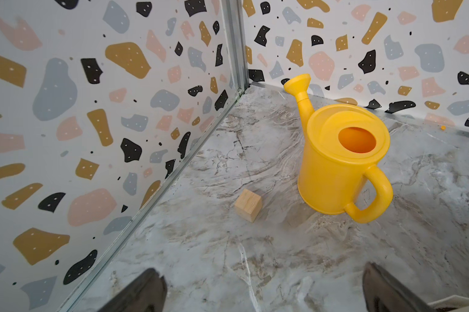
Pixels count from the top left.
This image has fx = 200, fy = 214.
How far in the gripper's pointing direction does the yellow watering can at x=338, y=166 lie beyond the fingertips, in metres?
0.141 metres
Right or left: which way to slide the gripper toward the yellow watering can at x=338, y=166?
Right
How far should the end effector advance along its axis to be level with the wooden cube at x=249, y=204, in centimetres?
17.4 centimetres
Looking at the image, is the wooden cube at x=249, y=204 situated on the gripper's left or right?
Left
